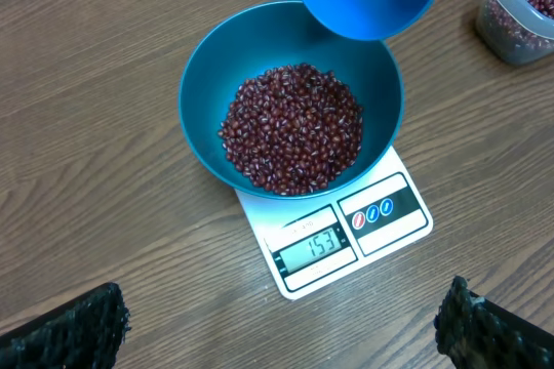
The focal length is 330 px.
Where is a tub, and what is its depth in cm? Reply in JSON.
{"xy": [539, 29], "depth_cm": 29.9}
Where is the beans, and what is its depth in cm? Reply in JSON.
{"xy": [292, 128], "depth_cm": 29.4}
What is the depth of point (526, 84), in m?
0.357
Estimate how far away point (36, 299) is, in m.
0.306
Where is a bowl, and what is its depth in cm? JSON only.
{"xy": [205, 92], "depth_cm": 28.1}
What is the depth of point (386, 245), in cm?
29.8
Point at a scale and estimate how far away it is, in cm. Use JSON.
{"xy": [374, 220], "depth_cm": 30.2}
